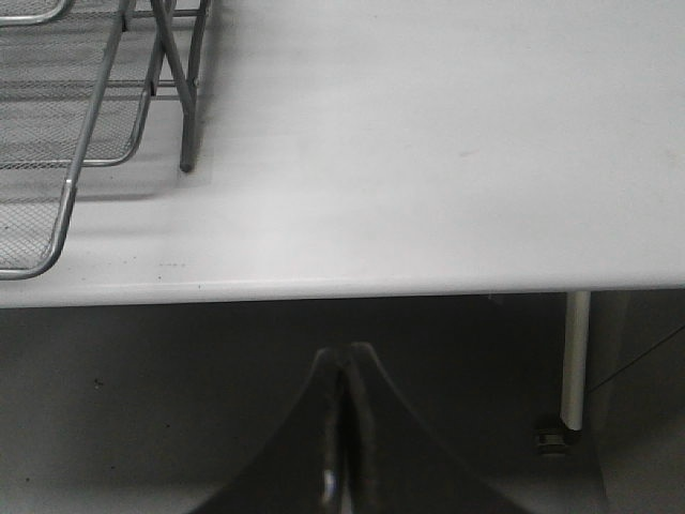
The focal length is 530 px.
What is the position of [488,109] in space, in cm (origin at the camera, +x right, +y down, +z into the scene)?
(13.6, -12.3, 48.2)

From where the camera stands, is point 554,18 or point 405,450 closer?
point 405,450

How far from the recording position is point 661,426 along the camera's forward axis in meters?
0.684

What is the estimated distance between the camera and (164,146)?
0.467 metres

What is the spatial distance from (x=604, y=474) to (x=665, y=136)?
68.9cm

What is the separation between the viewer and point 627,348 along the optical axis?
692 millimetres

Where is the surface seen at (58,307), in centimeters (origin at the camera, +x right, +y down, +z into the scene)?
(-21.3, 4.8, 40.2)

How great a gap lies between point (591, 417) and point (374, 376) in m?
0.890

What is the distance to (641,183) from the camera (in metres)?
0.439

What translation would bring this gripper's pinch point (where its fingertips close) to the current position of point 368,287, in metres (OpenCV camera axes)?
(0.020, 0.001, 0.283)

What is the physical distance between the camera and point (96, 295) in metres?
0.400

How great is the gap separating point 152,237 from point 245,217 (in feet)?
0.245

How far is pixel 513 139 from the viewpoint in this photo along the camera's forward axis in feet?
1.523

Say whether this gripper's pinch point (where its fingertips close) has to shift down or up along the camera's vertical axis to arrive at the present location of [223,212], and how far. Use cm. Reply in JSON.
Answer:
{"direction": "up", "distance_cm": 5.8}

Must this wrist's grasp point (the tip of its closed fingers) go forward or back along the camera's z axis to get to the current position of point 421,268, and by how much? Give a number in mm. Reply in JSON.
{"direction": "forward", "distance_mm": 287}

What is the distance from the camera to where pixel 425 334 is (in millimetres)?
1133

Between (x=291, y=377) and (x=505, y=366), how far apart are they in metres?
0.454

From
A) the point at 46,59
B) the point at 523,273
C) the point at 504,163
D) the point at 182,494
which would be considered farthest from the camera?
the point at 182,494

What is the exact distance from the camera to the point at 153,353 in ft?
3.963

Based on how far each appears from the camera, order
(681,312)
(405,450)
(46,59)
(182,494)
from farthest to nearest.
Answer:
(182,494) → (681,312) → (46,59) → (405,450)

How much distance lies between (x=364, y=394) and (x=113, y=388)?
4.068 ft

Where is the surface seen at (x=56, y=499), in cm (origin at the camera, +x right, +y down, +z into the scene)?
(-57.2, 51.5, 107.4)

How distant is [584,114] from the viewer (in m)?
0.477

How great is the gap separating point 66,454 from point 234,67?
3.228 feet

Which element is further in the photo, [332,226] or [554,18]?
[554,18]

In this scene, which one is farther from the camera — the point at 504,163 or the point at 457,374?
the point at 457,374

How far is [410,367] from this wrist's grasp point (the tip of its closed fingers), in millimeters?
1022
